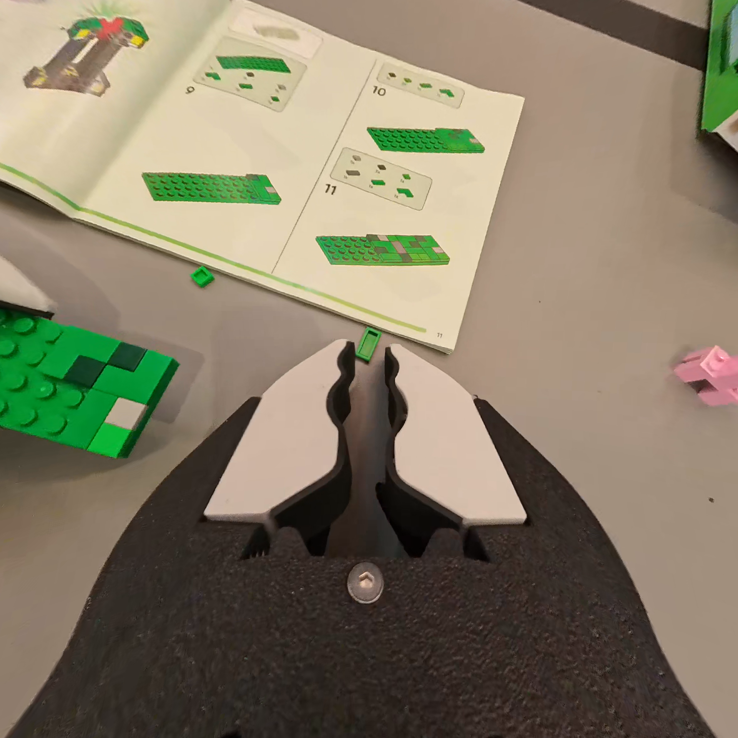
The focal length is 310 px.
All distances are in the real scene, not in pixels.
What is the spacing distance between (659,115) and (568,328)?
0.588 feet

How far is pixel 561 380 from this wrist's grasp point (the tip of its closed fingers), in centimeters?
9.9

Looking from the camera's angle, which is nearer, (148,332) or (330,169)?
(148,332)

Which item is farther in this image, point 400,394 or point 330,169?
point 330,169

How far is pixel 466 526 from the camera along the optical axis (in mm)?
62

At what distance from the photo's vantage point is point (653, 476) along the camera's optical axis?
14.7 cm

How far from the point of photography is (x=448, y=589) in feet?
0.16

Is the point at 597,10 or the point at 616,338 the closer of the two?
the point at 616,338

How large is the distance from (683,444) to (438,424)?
154mm

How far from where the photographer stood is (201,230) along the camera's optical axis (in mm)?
156

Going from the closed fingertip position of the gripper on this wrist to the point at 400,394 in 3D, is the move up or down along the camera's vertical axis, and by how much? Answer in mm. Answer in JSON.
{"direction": "down", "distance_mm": 18}

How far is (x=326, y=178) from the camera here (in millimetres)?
171

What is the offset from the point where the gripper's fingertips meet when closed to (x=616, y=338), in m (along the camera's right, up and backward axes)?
(0.131, 0.006, -0.021)

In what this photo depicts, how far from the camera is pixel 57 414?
0.09 m

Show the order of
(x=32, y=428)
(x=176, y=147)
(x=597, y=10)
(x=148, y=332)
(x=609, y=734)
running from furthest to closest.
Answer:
(x=597, y=10) → (x=176, y=147) → (x=148, y=332) → (x=32, y=428) → (x=609, y=734)

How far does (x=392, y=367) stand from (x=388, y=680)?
8.4cm

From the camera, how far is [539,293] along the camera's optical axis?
0.547ft

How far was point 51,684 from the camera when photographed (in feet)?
0.14

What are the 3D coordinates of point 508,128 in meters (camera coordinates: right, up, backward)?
(0.086, 0.147, -0.190)

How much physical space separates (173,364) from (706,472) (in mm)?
237

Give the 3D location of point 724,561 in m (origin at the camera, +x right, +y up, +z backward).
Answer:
(0.161, -0.087, -0.140)

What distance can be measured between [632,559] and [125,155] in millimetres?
315

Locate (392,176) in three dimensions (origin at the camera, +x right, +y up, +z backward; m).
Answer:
(0.013, 0.109, -0.175)

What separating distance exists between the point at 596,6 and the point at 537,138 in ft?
0.48

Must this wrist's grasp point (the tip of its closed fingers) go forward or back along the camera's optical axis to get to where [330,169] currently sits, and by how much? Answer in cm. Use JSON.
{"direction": "forward", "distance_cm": 2.9}

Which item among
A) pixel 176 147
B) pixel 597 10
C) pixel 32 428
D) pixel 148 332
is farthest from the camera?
pixel 597 10

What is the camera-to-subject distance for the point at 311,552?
0.13 metres
